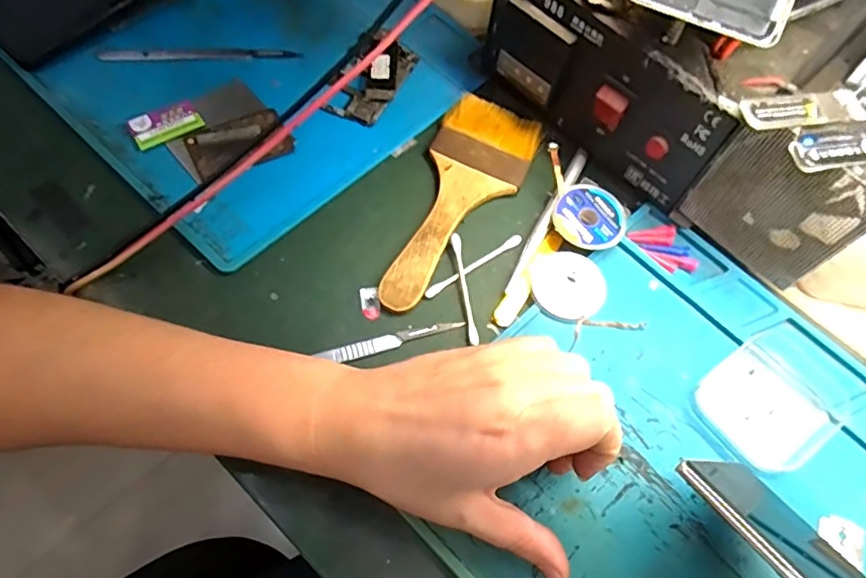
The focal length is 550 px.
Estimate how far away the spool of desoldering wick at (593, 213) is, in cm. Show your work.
Endpoints: (551, 217), (627, 217)
Physical size ≈ 4.7 cm
Size in the image = 627 − 551 = 76 px
Distance from the camera = focal length × physical size ÷ size in the image = 550 × 4.7 ÷ 76 = 34.0 cm
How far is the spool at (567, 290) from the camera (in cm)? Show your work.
Endpoints: (530, 287), (607, 287)
Physical size ≈ 4.5 cm
Size in the image = 607 − 530 = 77 px
Distance from the camera = focal length × physical size ÷ size in the image = 550 × 4.5 ÷ 77 = 32.1 cm
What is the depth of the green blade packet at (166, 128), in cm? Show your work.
Endpoints: (132, 138), (198, 111)
Physical size ≈ 4.5 cm
Size in the image = √((198 − 132)² + (138 − 111)²) = 71 px
Distance from the camera = focal length × physical size ÷ size in the image = 550 × 4.5 ÷ 71 = 34.9 cm
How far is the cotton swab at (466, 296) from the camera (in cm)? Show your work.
Endpoints: (454, 233), (474, 346)
Physical size ≈ 6.7 cm
Size in the image = √((474 − 454)² + (346 − 233)²) = 115 px
Distance from the camera = focal length × physical size ÷ size in the image = 550 × 6.7 ÷ 115 = 32.0 cm
